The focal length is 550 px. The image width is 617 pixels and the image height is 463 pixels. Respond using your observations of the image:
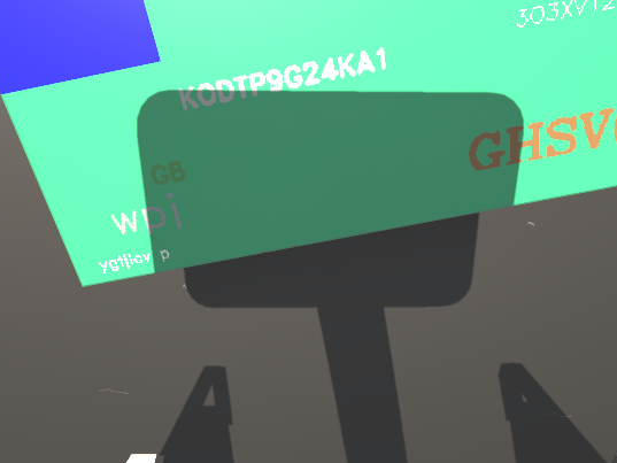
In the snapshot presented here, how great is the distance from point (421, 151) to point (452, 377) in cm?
10.0

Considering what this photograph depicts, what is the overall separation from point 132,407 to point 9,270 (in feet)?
0.20

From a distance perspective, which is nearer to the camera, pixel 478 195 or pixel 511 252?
pixel 478 195

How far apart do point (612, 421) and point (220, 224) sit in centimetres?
16.8

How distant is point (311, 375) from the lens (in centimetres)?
18.3

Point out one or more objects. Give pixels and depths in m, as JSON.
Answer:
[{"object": "box", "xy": [309, 101], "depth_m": 0.112}]

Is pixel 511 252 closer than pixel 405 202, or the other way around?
pixel 405 202

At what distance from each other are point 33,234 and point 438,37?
0.389ft

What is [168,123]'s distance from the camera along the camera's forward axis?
0.367 ft

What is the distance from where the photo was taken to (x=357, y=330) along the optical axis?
0.18m

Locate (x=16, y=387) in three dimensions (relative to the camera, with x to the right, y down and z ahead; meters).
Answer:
(-0.096, 0.051, 0.177)

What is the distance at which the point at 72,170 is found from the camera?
114 mm

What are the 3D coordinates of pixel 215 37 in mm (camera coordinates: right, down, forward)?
(-18, -37, 105)

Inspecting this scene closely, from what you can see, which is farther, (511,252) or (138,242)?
(511,252)

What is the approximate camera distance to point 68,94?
10.8cm

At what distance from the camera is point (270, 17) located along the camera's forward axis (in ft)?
0.34

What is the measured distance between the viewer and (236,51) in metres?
0.11

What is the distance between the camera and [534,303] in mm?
178
